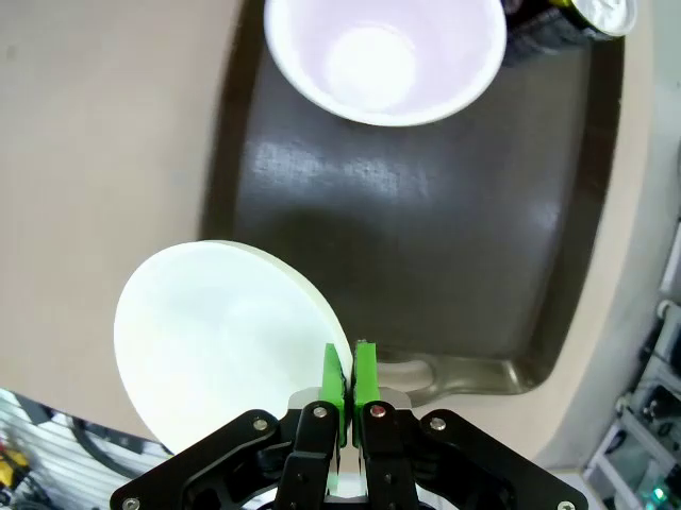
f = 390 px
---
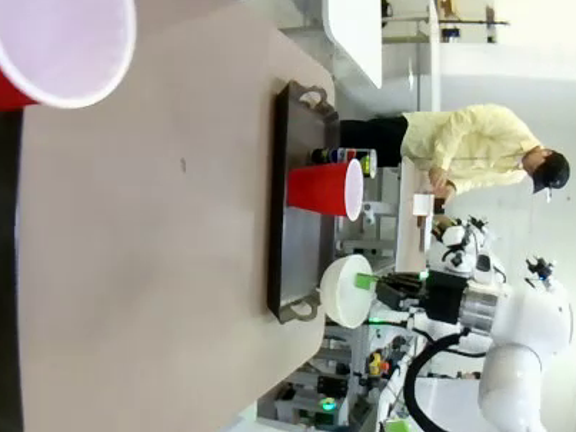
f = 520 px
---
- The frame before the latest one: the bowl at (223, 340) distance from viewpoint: 175 millimeters
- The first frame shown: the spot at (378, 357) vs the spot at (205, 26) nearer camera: The spot at (205, 26)
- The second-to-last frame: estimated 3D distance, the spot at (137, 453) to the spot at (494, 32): 647 millimeters
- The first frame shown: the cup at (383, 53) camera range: 231 millimeters
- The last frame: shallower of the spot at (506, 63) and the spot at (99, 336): The spot at (99, 336)
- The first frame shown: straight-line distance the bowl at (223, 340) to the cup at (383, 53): 203 millimeters
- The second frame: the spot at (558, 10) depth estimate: 3849 millimeters
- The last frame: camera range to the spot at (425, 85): 3785 millimeters
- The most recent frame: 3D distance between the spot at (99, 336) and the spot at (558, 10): 4646 millimeters
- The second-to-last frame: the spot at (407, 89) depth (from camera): 236 millimeters
